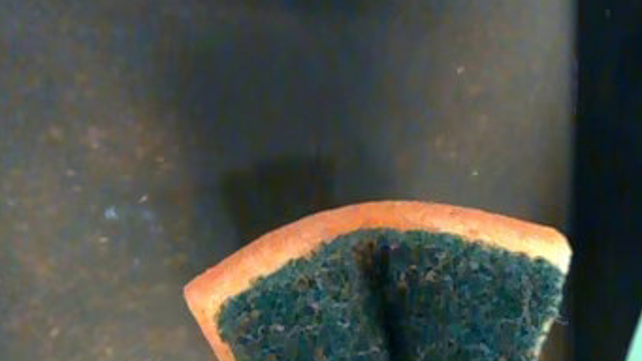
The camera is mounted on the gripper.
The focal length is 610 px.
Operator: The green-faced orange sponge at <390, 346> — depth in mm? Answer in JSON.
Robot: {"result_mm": 75}
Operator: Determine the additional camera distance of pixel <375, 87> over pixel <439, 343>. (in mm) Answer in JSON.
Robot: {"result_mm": 104}
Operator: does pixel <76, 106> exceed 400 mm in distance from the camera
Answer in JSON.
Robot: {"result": false}
